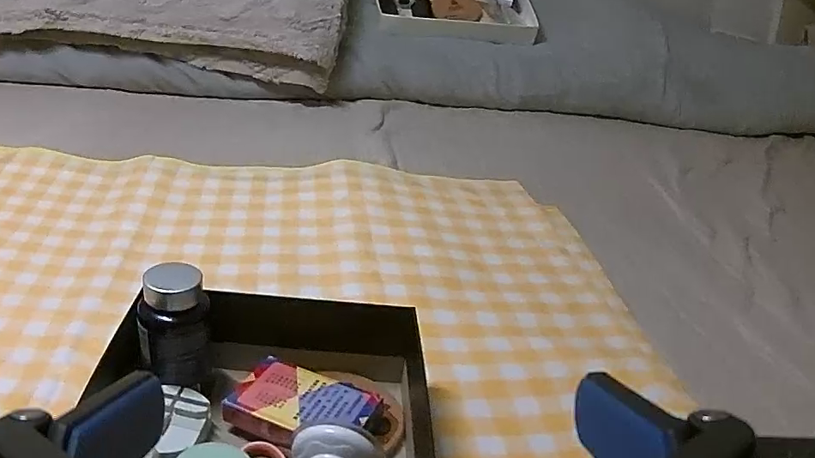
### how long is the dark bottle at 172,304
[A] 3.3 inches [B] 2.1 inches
A

